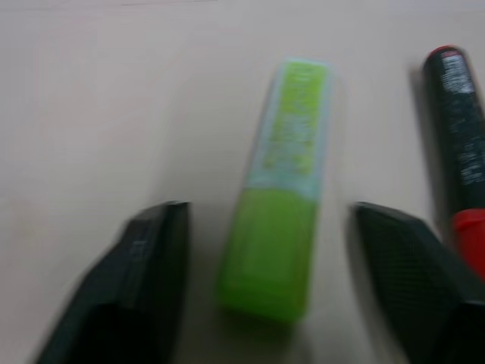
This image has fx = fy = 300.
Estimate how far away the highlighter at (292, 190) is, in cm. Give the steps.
True size ≈ 2.3 cm
Edge pixels: (245, 185), (319, 194)
Apparent size = sqrt((319 - 245)^2 + (194 - 185)^2) = 75 px
Distance from the camera = focal length * true size / apparent size = 300 * 2.3 / 75 = 9.2 cm
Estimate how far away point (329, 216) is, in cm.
10.1
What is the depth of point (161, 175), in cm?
11.2
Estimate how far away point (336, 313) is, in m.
0.085
